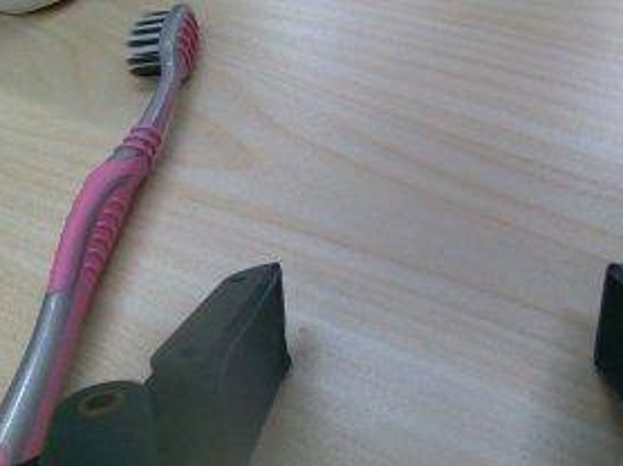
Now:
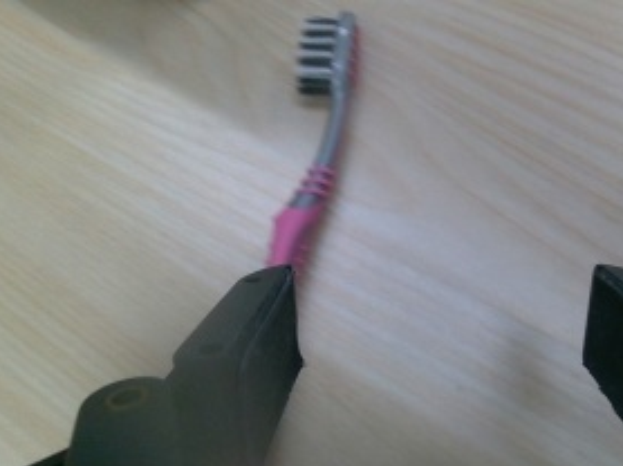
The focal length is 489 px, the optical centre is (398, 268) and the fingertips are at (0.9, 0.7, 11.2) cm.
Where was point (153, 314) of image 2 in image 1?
out of view
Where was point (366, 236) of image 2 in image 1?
[198, 194]
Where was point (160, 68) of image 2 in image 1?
out of view
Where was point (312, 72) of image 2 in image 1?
[139, 52]
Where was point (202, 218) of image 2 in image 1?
[16, 197]
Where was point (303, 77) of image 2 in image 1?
[131, 58]
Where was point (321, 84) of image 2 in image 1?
[151, 63]
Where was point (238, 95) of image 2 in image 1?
[75, 89]
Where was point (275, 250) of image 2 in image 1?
[79, 200]
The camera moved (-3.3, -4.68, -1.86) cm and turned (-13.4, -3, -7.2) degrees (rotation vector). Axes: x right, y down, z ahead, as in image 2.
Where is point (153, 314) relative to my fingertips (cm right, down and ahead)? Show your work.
Match in image 1: out of view, so can't triangulate
Depth ≈ 13.8 cm
Right of the camera = (x - centre x) × depth / focal length = (153 - 398) × 13.8 / 489 = -6.9 cm
Down from the camera = (y - centre y) × depth / focal length = (314 - 268) × 13.8 / 489 = 1.3 cm
From the fingertips = (right, down, depth) - fingertips = (-6.9, 1.3, 13.8) - (0.9, 0.7, 11.2) = (-7.8, 0.6, 2.6) cm
Would the fingertips close on that exact spot? no
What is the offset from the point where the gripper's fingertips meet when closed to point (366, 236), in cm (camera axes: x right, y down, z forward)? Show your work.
Match in image 1: (198, 194)
Lens distortion: small
Without the rotation = (198, 194) rotated by (13.4, 3, 7.2) degrees = (233, 48)
Parallax in y = 48 - 236 = -188 px
Pixels from centre = 48 - 268 = -220 px
Depth = (focal length × move down - pixels from centre × move ahead) / parallax = (489 × (-4.68) - (-220) × (-1.86)) / (-188) = (-2288.52 - 409.2) / (-188) = -2697.72 / (-188) = 14.3 cm
Right of the camera = (x - centre x) × depth / focal length = (366 - 398) × 14.3 / 489 = -0.9 cm
Down from the camera = (y - centre y) × depth / focal length = (236 - 268) × 14.3 / 489 = -0.9 cm
From the fingertips = (right, down, depth) - fingertips = (-0.9, -0.9, 14.3) - (0.9, 0.7, 11.2) = (-1.8, -1.6, 3.1) cm
Would the fingertips close on that exact spot? no
